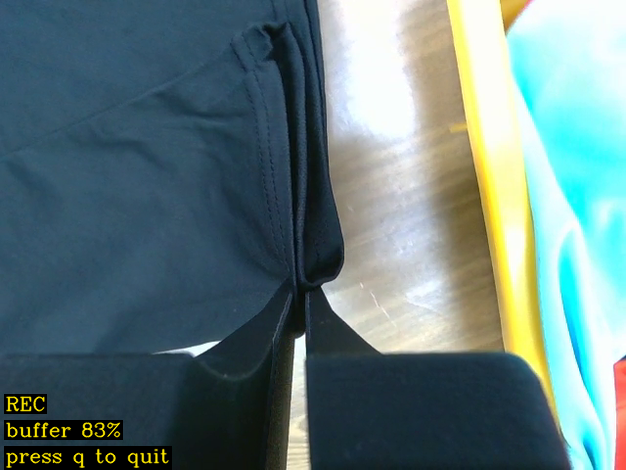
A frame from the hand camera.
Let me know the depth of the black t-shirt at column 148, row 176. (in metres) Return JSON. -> {"answer_m": 0.190}
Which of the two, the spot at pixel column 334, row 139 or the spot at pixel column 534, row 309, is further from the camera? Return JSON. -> {"answer": "spot at pixel column 334, row 139"}
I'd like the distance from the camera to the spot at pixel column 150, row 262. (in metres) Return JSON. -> {"answer_m": 0.198}
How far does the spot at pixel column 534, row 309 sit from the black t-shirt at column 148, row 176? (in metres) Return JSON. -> {"answer_m": 0.177}
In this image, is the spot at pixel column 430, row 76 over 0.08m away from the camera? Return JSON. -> {"answer": true}
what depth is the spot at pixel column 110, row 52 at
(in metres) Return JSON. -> {"answer_m": 0.175}
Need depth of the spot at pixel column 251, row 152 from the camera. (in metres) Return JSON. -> {"answer_m": 0.179}
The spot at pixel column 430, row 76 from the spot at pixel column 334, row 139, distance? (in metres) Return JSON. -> {"answer_m": 0.051}
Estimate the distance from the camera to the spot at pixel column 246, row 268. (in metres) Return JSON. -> {"answer_m": 0.192}
